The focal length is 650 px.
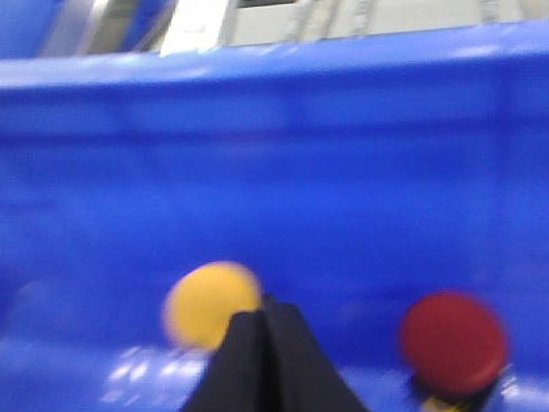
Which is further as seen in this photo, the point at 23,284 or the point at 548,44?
the point at 23,284

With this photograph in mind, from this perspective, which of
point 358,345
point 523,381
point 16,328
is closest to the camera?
point 523,381

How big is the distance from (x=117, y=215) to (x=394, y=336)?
0.484 ft

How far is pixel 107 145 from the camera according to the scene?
0.875 ft

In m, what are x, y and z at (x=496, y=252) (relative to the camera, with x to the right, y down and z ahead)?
(0.098, 0.020, 0.292)

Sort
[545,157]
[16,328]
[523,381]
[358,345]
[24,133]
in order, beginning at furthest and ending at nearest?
[16,328]
[358,345]
[523,381]
[24,133]
[545,157]

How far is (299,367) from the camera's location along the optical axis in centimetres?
9.1

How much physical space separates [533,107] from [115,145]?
0.523ft

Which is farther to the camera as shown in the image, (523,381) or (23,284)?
(23,284)

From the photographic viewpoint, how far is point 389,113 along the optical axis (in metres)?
0.23

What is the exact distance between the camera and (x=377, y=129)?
236 millimetres

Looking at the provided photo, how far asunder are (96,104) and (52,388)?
0.583 ft

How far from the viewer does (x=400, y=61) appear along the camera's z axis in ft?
0.69

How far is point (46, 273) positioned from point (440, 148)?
0.24 meters

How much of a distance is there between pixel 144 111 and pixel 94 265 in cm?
14.2

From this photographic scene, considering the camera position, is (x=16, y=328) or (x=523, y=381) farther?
(x=16, y=328)

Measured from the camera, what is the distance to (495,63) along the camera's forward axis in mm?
205

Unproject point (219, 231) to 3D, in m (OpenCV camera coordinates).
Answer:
(-0.027, 0.012, 0.310)

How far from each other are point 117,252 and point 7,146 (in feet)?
0.28

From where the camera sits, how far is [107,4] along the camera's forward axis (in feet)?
1.75

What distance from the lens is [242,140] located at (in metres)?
0.25

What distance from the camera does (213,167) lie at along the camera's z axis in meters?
0.27

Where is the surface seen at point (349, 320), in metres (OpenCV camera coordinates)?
(0.038, 0.058, 0.334)
